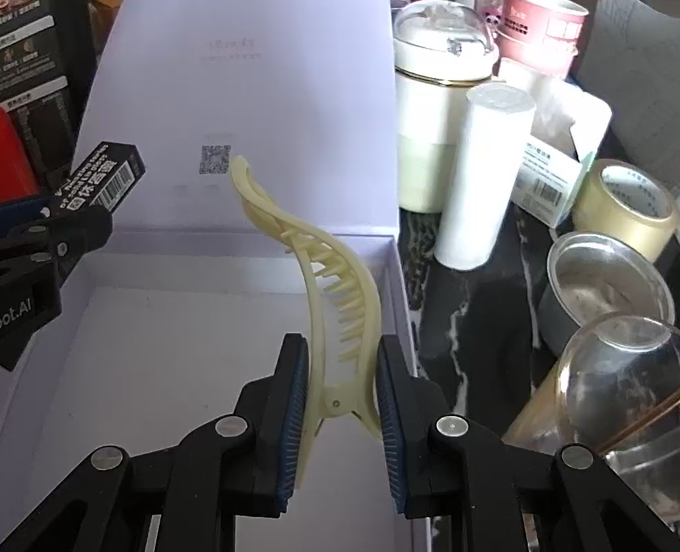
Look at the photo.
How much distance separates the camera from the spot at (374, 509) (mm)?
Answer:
About 188 millimetres.
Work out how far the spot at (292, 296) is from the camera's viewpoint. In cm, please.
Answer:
About 27.5 centimetres.
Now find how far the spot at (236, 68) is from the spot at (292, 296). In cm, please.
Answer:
About 15.9 centimetres.
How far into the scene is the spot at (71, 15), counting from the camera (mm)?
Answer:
About 206 millimetres.
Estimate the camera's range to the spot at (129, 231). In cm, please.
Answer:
About 23.7 centimetres.
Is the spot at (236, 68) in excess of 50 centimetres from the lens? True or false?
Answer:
False.
